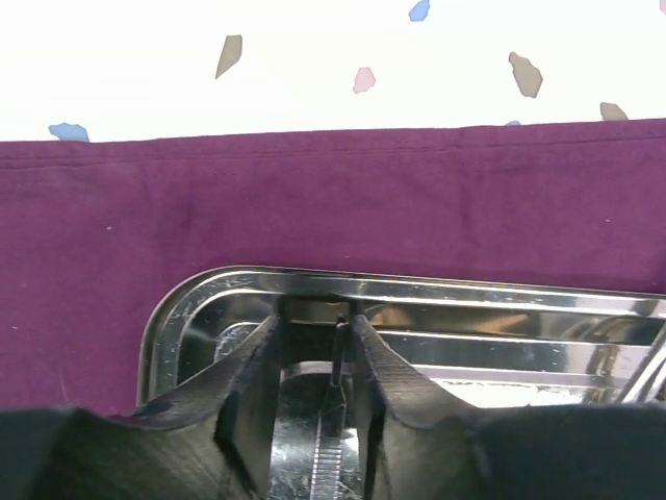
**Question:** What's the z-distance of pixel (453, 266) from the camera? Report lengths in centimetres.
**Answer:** 15.4 centimeters.

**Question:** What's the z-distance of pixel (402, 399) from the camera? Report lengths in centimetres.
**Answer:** 7.5 centimeters.

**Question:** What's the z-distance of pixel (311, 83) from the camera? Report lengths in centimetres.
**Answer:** 15.3 centimeters.

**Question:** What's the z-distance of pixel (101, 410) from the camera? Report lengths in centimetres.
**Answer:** 14.8 centimeters.

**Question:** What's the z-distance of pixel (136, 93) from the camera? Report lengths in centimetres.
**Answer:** 14.9 centimeters.

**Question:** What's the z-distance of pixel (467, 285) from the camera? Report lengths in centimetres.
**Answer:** 15.2 centimeters.

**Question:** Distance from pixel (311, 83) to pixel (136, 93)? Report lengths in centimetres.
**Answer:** 6.5 centimeters.

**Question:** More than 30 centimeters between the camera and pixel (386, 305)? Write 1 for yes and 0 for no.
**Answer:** 0

